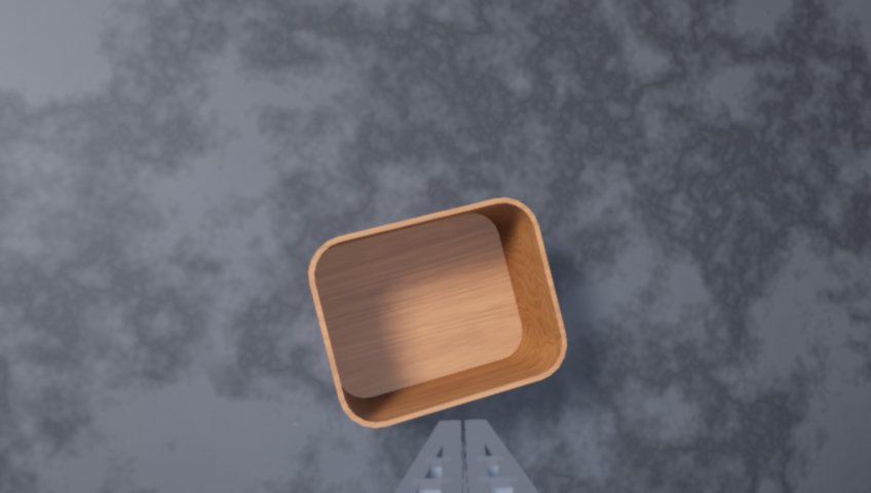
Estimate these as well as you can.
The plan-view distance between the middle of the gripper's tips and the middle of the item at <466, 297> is 2.4 cm.
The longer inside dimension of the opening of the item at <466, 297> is 7.5 cm.
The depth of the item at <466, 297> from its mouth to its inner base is 4.3 cm.
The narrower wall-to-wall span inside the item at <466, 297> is 6.0 cm.
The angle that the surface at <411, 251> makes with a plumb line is 90°.
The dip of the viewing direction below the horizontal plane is 79°.
